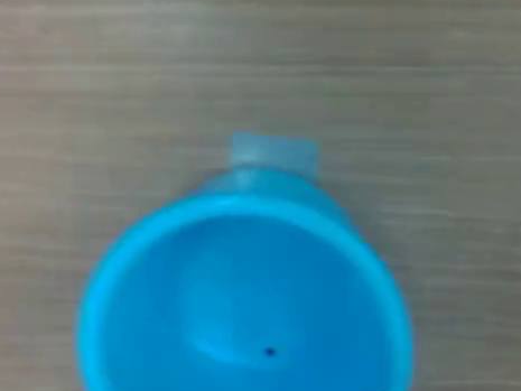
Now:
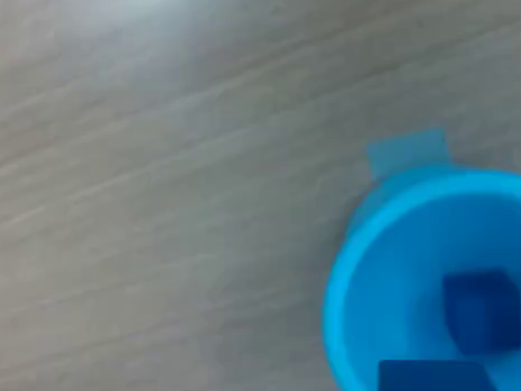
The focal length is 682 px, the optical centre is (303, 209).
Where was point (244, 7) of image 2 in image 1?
out of view
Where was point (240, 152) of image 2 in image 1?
[89, 91]
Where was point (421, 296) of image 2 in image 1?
[234, 308]
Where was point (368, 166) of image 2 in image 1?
[224, 155]
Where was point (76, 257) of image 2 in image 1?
out of view
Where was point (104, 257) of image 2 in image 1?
out of view
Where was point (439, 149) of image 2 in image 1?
[303, 165]
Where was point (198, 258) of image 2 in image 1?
[8, 187]
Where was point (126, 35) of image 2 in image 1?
out of view
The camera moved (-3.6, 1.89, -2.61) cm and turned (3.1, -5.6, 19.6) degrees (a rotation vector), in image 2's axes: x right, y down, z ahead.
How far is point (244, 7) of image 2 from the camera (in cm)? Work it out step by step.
Same point in image 1: out of view, so can't triangulate
Depth ≈ 28.1 cm
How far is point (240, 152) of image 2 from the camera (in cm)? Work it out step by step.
Same point in image 1: (89, 91)
Lens distortion: small
Corrected for the turn = (89, 91) rotated by (-3.1, 5.6, -19.6) degrees = (140, 195)
Parallax in x = 140 - 240 = -100 px
Pixels from centre = 140 - 303 = -163 px
Depth = (focal length · move right - pixels from centre · move ahead) / parallax = (682 · (-3.6) - (-163) · (-2.61)) / (-100) = (-2455.2 - 425.43) / (-100) = -2880.63 / (-100) = 28.8 cm
